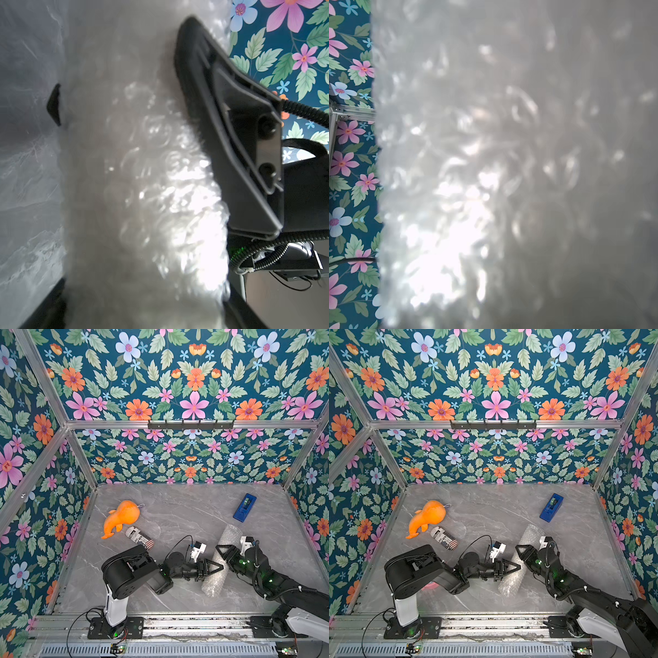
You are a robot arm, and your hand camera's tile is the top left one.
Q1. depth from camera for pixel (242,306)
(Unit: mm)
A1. 76 mm, roughly.

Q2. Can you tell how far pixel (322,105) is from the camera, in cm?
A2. It's about 52.9 cm away.

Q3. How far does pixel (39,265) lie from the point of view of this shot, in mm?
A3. 170 mm from the camera.

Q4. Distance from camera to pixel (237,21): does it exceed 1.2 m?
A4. Nope.

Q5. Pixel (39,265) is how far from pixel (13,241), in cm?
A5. It comes to 4.5 cm.

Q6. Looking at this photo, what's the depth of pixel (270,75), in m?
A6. The camera is 0.530 m from pixel (270,75).

